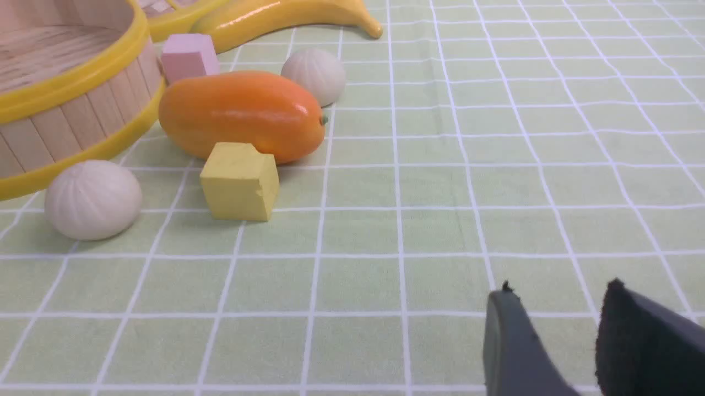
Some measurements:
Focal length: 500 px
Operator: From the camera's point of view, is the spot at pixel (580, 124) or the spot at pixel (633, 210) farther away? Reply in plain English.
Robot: When the spot at pixel (633, 210) and the spot at pixel (580, 124) are compared by camera distance, the farther is the spot at pixel (580, 124).
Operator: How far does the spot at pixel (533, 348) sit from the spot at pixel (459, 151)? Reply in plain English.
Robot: The distance separating the spot at pixel (459, 151) and the spot at pixel (533, 348) is roughly 275 mm.
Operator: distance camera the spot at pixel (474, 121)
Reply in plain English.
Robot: The distance from the camera to the spot at pixel (474, 121) is 374 mm.
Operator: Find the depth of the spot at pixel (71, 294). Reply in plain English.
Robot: The camera's distance to the spot at pixel (71, 294) comes out to 272 mm.
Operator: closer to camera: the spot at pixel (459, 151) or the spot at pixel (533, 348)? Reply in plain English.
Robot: From the camera's viewpoint, the closer of the spot at pixel (459, 151) and the spot at pixel (533, 348) is the spot at pixel (533, 348).
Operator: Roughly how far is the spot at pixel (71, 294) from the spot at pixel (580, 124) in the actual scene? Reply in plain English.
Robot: A string stretched from the spot at pixel (71, 294) to the spot at pixel (580, 124) would measure 345 mm.
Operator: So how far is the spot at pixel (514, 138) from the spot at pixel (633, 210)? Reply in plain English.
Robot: The 3D distance between the spot at pixel (514, 138) and the spot at pixel (633, 210) comes to 92 mm.
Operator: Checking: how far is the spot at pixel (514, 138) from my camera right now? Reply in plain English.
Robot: The distance from the camera to the spot at pixel (514, 138) is 355 mm.
